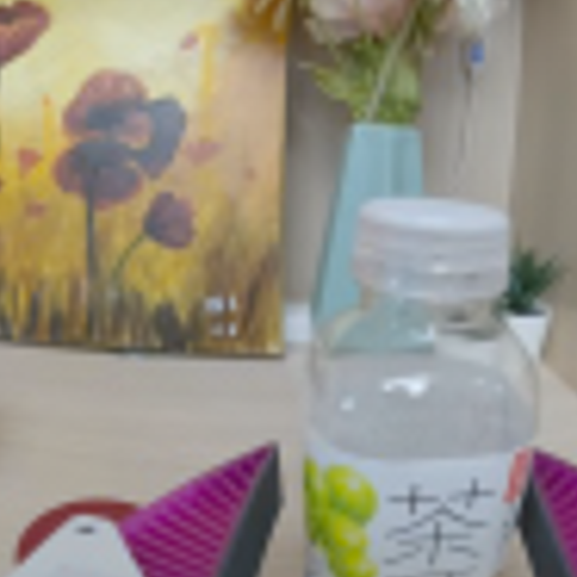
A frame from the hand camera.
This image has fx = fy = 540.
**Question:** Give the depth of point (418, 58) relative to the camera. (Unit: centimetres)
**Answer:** Its depth is about 39 centimetres.

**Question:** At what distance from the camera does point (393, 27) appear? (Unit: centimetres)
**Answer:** About 37 centimetres from the camera.

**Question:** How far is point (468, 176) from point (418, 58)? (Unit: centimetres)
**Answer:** Close to 19 centimetres.

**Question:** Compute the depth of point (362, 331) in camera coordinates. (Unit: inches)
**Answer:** Roughly 5 inches from the viewpoint.

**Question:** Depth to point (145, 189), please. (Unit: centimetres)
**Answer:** I'd say 45 centimetres.

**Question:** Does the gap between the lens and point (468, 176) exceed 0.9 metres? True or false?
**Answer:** false

